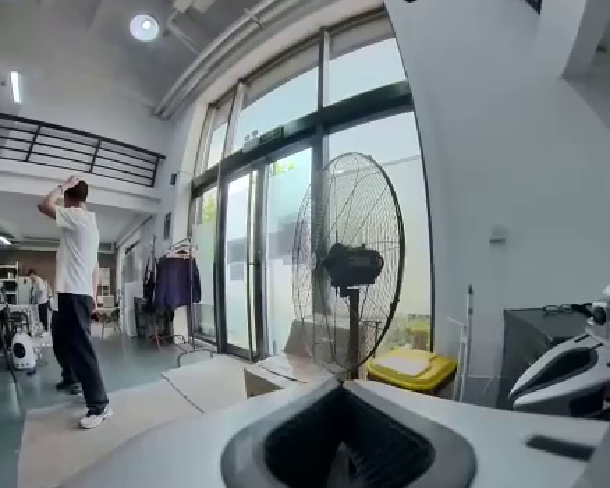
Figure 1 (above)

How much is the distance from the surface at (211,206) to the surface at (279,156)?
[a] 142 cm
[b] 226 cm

a

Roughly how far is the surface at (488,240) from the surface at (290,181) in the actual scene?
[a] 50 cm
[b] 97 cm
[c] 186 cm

c

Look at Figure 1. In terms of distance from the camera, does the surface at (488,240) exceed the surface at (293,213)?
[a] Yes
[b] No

b

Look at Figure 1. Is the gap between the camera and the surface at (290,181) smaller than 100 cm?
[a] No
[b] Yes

a

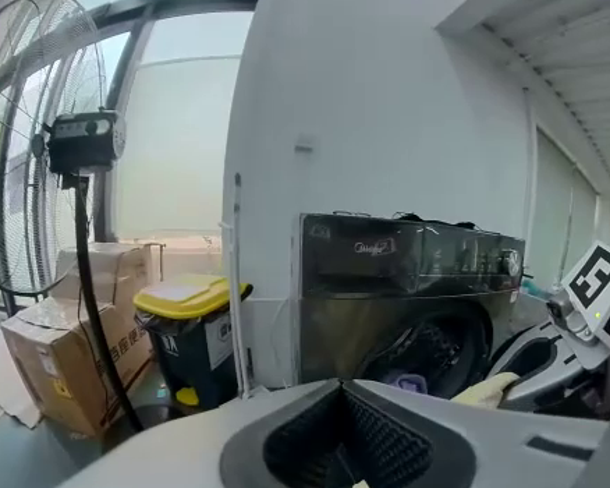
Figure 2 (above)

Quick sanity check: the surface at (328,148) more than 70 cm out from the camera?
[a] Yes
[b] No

a

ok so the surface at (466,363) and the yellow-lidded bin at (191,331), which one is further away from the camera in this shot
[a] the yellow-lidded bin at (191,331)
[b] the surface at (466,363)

a

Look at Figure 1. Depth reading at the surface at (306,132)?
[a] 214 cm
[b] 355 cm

a

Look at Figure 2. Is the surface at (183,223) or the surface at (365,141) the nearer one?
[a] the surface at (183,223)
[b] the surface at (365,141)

b

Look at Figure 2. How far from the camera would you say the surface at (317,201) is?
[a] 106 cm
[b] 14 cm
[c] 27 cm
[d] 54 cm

a

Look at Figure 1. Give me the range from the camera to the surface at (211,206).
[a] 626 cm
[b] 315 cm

b

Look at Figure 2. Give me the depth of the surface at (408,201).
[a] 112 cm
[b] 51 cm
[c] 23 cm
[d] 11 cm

a

